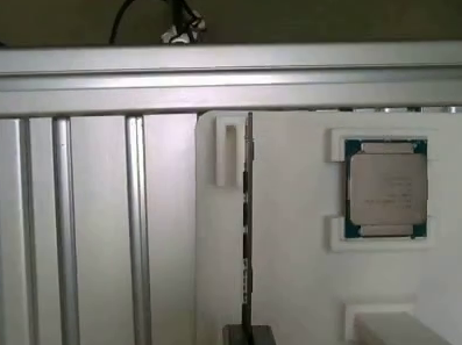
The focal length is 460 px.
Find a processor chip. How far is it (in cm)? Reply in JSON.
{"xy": [386, 171], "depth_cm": 24.0}
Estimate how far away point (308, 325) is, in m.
0.25
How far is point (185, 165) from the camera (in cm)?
25.3
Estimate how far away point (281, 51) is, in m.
0.26
